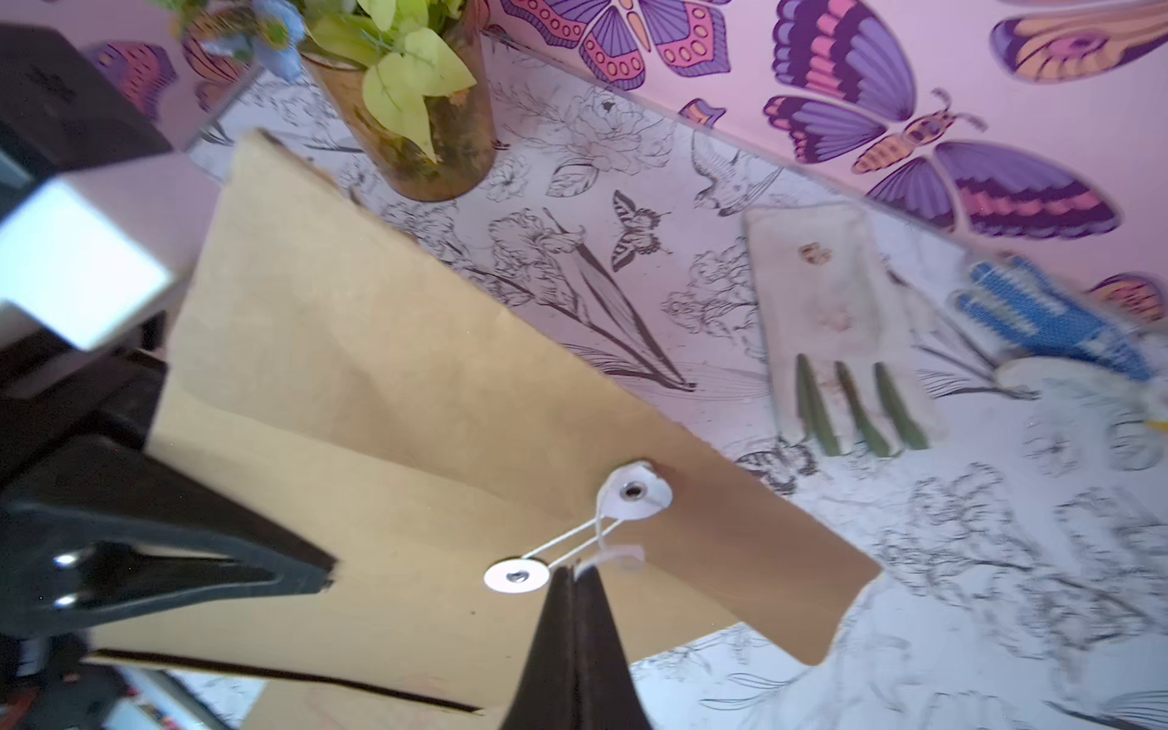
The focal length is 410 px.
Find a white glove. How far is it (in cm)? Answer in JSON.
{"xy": [845, 386], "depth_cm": 39.8}
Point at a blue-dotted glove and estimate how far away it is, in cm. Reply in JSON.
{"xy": [1016, 300], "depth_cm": 41.4}
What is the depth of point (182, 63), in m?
0.520
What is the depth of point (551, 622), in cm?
7.6
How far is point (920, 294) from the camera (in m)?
0.428
